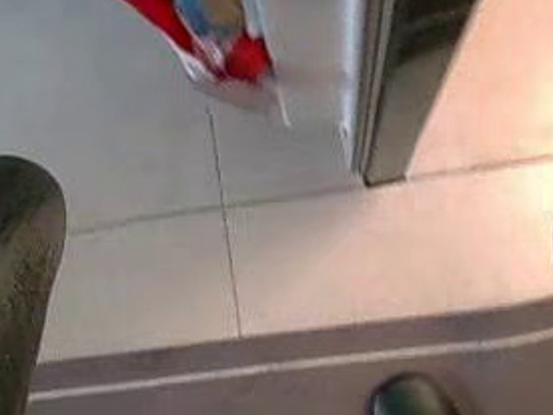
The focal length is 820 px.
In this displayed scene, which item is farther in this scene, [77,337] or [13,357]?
[77,337]

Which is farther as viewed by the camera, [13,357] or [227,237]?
[227,237]

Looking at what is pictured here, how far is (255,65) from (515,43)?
1.035 feet

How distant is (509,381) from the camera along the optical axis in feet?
2.19

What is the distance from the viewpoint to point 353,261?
2.197 feet

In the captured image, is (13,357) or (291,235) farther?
(291,235)

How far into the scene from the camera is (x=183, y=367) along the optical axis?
68.0cm

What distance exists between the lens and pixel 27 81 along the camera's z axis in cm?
71.3

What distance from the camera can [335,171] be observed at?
67.7cm

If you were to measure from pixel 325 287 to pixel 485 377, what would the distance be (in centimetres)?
14.9

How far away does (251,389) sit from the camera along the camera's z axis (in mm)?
672

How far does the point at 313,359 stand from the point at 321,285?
6.1 centimetres

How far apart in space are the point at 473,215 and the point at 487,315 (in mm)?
82

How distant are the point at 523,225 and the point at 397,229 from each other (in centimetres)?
10.2

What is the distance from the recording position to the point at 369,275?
66.9 cm

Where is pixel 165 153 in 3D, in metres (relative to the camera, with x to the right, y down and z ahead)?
(-0.095, -0.047, 0.694)

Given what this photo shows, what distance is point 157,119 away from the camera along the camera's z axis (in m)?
0.70

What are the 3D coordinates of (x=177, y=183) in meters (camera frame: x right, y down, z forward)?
(-0.084, -0.021, 0.690)

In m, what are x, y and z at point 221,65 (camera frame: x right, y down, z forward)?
(-0.031, -0.080, 0.453)

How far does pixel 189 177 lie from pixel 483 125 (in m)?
0.25

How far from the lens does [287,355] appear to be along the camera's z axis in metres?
0.67
